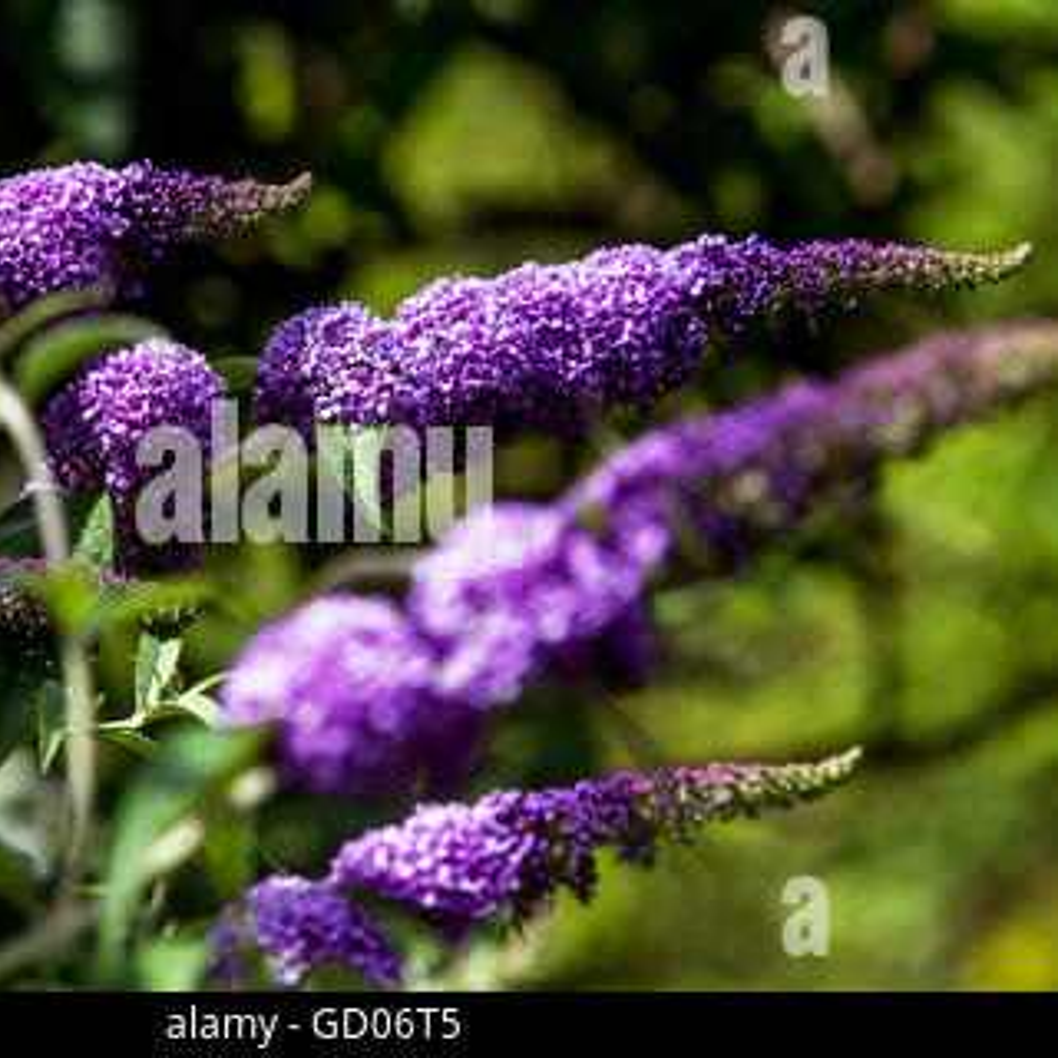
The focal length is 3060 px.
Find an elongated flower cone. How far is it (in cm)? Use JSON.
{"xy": [573, 328], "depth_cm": 69.6}
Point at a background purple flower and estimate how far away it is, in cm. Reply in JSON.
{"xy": [557, 838], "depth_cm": 60.2}
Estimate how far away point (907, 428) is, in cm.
55.7
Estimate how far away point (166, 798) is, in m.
0.53
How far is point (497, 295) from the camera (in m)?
0.70
